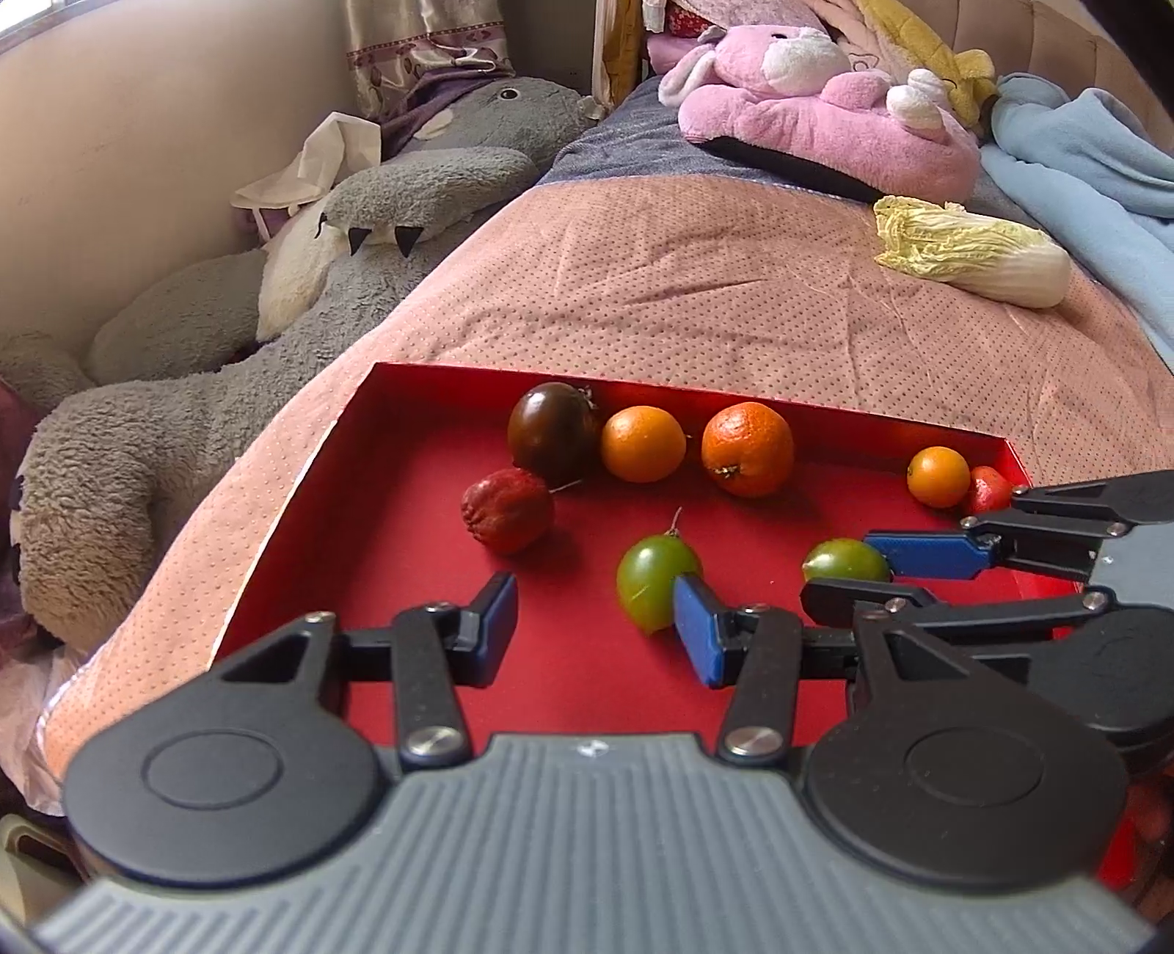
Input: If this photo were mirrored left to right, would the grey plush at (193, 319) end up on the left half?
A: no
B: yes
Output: A: no
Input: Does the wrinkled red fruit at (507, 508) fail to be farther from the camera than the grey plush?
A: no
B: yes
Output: B: yes
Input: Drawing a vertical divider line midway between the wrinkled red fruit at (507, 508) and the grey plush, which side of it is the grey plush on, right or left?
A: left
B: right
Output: A: left
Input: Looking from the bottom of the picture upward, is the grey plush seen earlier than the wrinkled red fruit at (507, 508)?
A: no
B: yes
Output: A: no
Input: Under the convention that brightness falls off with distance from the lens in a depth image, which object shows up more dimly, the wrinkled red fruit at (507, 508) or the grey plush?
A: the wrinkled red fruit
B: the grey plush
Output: B: the grey plush
